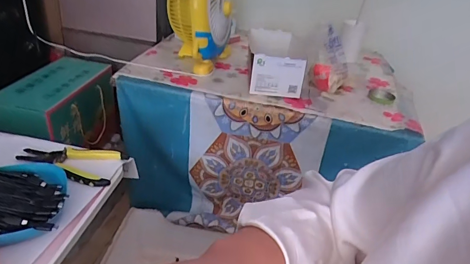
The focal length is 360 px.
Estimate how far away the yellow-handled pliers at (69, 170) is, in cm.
56.6
